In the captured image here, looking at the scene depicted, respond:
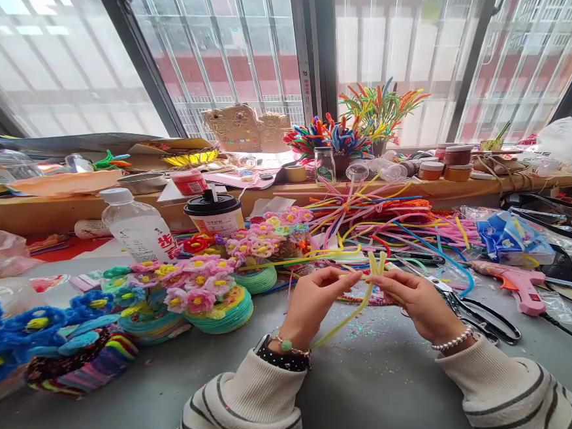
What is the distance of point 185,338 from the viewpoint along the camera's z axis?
0.32 m

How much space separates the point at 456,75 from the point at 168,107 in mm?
1315

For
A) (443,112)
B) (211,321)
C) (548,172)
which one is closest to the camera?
(211,321)

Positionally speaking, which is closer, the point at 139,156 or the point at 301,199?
the point at 301,199

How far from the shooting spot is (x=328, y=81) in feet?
2.87

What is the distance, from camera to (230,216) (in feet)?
1.30

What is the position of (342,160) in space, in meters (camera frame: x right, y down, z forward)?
(0.176, -0.223, 0.624)

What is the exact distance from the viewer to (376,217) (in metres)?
0.48

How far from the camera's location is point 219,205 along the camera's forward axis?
15.82 inches

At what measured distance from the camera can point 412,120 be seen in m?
0.96

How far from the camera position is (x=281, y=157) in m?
0.91

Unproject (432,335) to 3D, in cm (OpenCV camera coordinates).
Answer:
(15.0, 16.9, 18.1)

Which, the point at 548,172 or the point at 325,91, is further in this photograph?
the point at 325,91

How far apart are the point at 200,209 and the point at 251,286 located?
0.625 feet

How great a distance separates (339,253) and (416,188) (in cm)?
32.5

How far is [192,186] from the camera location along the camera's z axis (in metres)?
0.52

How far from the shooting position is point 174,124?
1.13 m

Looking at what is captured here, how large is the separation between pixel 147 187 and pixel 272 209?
0.34 meters

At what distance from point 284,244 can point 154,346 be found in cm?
24.3

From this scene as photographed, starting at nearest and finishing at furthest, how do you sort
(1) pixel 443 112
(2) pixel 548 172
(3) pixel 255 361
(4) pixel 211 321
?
(3) pixel 255 361 < (4) pixel 211 321 < (2) pixel 548 172 < (1) pixel 443 112

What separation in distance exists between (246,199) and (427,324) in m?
0.52

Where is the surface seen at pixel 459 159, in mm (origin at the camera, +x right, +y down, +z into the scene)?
(456, -199, 461)

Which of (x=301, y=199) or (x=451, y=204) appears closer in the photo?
(x=301, y=199)
